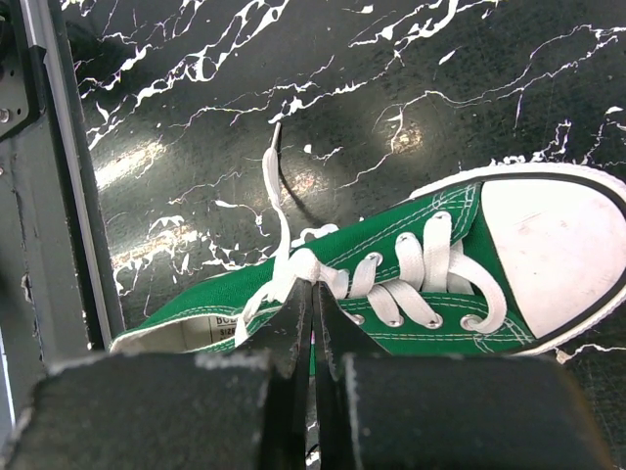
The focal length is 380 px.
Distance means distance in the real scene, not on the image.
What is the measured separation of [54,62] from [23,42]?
39 mm

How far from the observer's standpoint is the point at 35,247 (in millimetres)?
356

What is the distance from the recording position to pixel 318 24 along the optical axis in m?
0.24

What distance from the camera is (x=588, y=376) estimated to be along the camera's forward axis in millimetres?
183

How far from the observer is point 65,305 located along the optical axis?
0.34 metres

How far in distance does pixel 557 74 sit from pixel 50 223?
1.328ft

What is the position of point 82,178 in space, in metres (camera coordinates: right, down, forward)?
(-0.207, -0.053, 0.335)

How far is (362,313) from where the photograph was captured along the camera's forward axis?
175 mm

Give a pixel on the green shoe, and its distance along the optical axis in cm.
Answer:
(391,240), 18.1 cm

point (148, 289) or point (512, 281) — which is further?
point (148, 289)

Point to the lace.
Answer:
(274, 195)

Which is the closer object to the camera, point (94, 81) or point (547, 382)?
point (547, 382)

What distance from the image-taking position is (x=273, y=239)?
25.5 centimetres

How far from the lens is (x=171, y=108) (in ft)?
0.96

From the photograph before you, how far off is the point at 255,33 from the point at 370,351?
0.822ft

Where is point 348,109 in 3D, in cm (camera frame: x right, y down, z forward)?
(1.9, -7.9, 23.4)

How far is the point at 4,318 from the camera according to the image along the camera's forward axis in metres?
0.37

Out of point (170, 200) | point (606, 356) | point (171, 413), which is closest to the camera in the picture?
point (171, 413)

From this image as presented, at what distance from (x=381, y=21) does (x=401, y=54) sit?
0.03 metres
